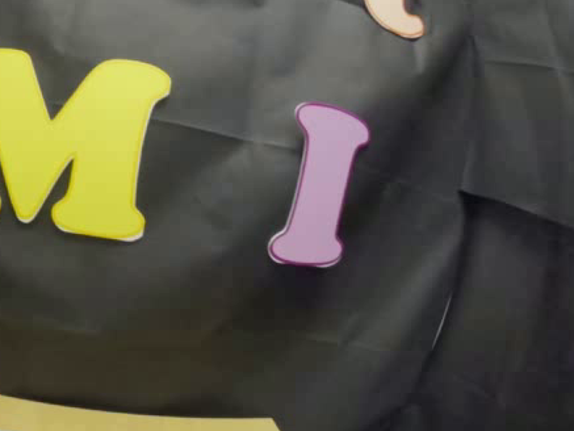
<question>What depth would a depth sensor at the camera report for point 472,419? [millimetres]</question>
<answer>862mm</answer>
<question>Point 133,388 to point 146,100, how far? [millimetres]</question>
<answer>563mm</answer>
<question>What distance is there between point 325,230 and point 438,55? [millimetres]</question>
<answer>534mm</answer>
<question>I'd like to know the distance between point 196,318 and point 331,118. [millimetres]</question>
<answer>451mm</answer>
